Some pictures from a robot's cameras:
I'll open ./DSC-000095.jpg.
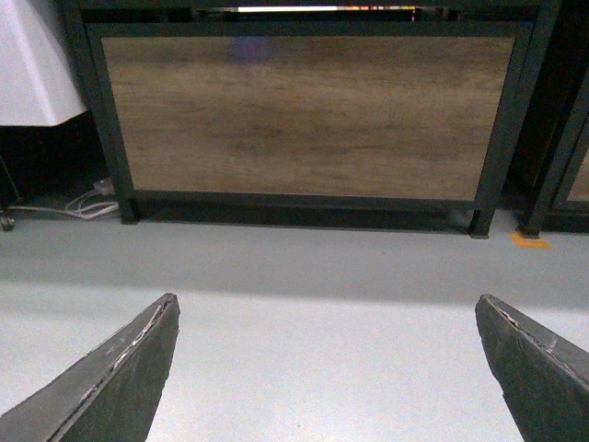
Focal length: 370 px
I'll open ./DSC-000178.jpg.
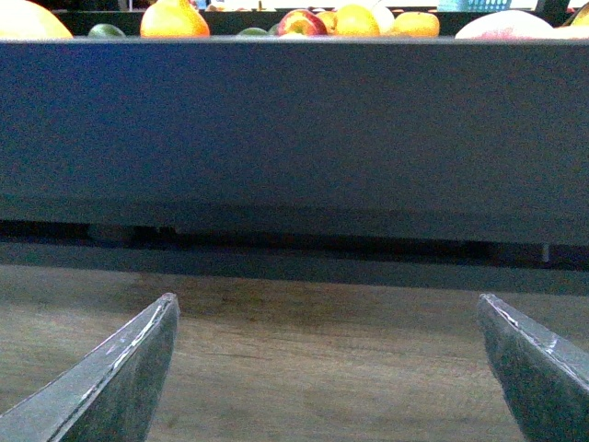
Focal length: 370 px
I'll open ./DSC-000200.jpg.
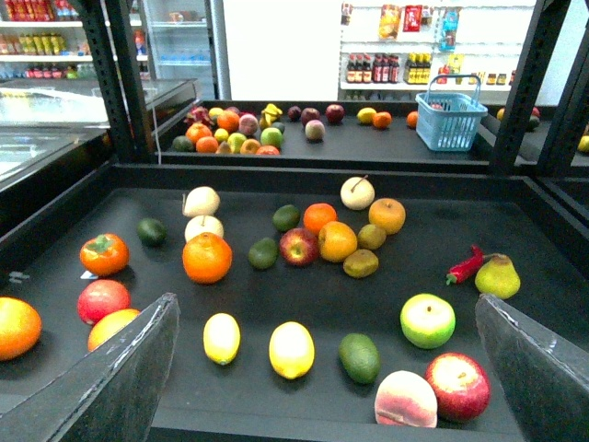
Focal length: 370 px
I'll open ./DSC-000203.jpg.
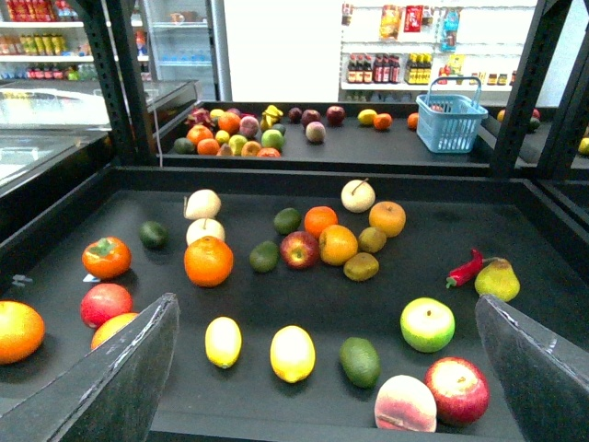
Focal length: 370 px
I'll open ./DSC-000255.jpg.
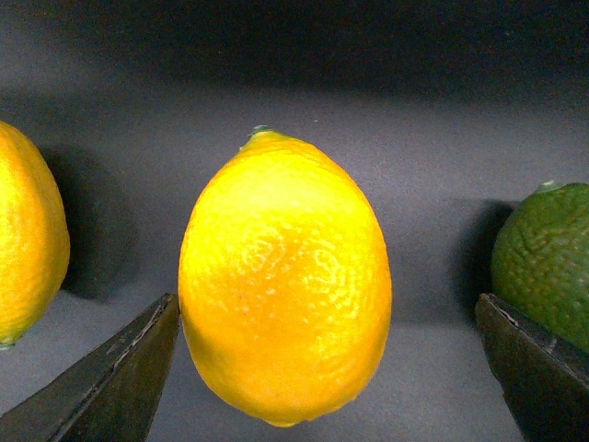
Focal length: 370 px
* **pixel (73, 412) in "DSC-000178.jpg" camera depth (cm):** 6.1
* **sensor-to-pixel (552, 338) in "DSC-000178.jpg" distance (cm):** 7.9
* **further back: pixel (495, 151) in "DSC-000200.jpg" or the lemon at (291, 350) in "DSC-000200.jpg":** pixel (495, 151) in "DSC-000200.jpg"
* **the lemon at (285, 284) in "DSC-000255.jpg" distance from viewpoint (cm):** 8.5
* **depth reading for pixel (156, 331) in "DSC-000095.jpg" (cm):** 8.6
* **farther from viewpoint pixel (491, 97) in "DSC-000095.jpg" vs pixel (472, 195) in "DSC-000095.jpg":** pixel (472, 195) in "DSC-000095.jpg"
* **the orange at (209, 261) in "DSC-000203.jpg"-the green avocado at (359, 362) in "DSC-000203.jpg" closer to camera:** green avocado
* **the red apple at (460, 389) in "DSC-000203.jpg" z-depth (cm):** 46.6
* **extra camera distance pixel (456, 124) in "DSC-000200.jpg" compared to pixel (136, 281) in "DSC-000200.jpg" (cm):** 65.4
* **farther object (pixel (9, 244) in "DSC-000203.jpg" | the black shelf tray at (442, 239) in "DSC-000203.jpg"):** black shelf tray at (442, 239) in "DSC-000203.jpg"
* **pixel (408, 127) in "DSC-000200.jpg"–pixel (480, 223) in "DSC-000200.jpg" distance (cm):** 89.7
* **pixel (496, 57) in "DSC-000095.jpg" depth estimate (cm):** 84.2
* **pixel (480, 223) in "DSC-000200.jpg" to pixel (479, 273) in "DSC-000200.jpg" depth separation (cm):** 23.6
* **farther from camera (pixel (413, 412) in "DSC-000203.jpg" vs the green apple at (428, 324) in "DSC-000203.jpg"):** green apple at (428, 324) in "DSC-000203.jpg"
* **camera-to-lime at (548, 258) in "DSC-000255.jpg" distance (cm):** 10.9
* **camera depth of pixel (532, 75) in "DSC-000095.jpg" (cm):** 85.5
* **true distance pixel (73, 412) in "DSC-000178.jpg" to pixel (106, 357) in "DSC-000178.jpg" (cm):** 1.3
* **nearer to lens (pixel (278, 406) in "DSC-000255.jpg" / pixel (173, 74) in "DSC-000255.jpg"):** pixel (278, 406) in "DSC-000255.jpg"
